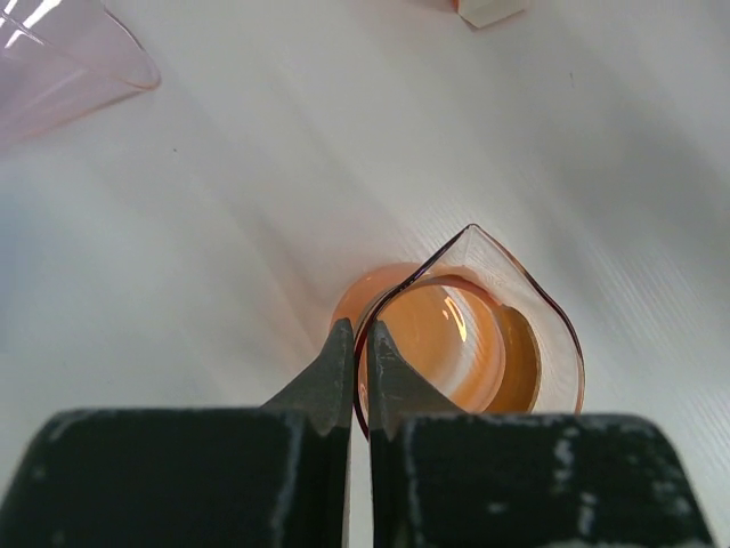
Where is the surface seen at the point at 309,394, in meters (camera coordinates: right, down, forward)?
(-0.012, 0.023, 0.087)

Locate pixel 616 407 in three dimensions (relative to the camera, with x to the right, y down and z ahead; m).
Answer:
(0.160, 0.084, 0.286)

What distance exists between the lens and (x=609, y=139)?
29.8 cm

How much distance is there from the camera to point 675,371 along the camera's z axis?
29.3cm

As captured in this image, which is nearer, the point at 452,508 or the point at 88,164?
the point at 452,508

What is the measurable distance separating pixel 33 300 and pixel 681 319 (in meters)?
0.397

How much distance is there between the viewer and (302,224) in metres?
0.264

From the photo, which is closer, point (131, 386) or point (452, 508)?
point (452, 508)

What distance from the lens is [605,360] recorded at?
286 mm

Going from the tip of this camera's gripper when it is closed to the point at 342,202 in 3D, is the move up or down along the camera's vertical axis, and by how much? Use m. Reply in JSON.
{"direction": "up", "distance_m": 0.063}

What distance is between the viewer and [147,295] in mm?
249

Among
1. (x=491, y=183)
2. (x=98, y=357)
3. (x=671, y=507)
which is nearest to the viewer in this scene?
(x=671, y=507)

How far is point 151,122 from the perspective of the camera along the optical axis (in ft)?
0.837

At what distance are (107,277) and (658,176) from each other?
13.95 inches

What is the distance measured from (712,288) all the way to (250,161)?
316 millimetres

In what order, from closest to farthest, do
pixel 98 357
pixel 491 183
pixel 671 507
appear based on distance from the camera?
1. pixel 671 507
2. pixel 98 357
3. pixel 491 183

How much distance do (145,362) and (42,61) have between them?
17.9cm

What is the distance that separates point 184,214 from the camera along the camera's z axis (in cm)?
25.5

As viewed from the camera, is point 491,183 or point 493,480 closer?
point 493,480

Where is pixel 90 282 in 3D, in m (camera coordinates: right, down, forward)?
(-0.154, 0.003, 0.245)

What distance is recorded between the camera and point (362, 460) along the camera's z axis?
0.107 metres

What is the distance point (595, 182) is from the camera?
29.4cm

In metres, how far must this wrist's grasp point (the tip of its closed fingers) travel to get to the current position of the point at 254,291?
0.126

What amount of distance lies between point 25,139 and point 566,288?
0.331 m

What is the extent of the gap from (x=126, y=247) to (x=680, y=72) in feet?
1.250

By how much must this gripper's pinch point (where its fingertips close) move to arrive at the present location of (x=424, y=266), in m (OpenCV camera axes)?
(0.035, -0.024, 0.115)

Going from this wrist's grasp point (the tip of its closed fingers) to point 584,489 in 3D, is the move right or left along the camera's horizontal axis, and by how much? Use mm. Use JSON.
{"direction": "right", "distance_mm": 17}
